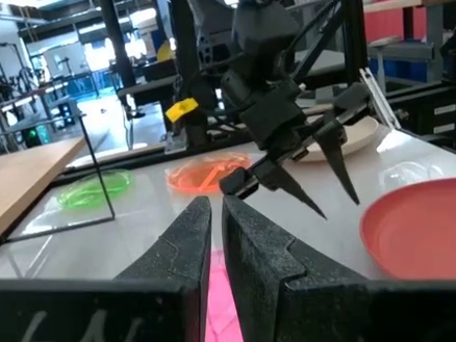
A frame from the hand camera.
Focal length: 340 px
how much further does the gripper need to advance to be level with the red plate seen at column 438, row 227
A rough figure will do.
Something like 20 cm.
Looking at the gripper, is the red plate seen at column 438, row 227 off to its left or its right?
From what I can see, right.
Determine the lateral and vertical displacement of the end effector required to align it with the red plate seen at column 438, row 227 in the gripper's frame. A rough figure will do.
The gripper should go 25 cm right and 13 cm down.
